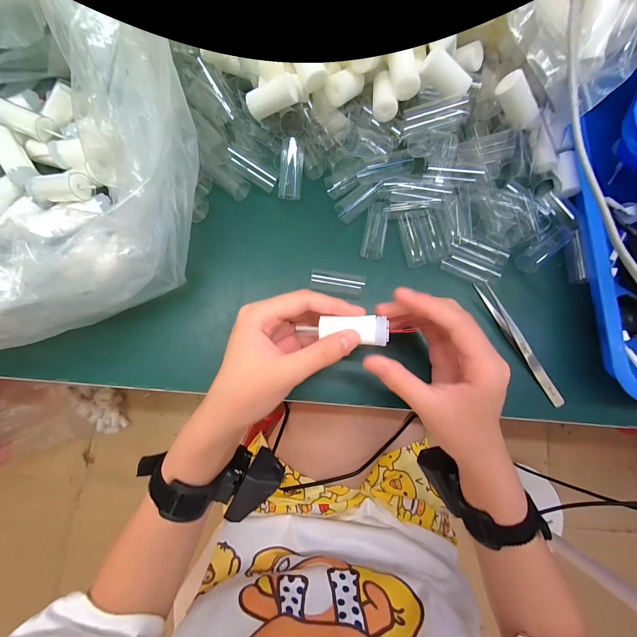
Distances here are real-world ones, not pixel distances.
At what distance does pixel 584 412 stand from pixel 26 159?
54.8 centimetres

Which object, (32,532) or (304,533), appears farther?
(32,532)

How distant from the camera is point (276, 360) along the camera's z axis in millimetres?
186

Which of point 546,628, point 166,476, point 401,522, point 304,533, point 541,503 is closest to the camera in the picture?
point 166,476

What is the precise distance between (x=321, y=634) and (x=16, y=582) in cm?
135.7

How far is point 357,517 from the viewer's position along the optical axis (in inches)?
15.57

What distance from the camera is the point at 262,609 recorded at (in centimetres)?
25.2

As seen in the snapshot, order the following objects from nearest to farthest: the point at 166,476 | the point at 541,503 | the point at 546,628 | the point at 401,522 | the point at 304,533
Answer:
1. the point at 166,476
2. the point at 546,628
3. the point at 304,533
4. the point at 401,522
5. the point at 541,503

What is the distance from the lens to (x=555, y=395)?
0.256 metres

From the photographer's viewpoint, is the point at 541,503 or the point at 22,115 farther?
the point at 541,503

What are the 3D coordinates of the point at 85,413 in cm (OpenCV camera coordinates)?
(-75.0, 30.7, 91.5)

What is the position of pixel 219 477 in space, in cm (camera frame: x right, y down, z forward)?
(-8.0, 12.7, 22.7)

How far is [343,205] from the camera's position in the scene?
0.275 m

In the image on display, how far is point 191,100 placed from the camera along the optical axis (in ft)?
0.870

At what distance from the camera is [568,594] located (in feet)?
0.782

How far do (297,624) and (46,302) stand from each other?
316 millimetres

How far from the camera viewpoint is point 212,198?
27.2 cm

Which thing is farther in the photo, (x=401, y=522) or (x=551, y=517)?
(x=551, y=517)

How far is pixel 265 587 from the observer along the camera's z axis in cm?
27.3

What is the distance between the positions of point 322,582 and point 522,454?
104.8 cm

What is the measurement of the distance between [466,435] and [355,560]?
273 millimetres

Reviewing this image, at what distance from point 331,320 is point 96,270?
0.525ft

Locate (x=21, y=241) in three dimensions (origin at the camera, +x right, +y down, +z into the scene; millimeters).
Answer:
(-167, -43, 160)
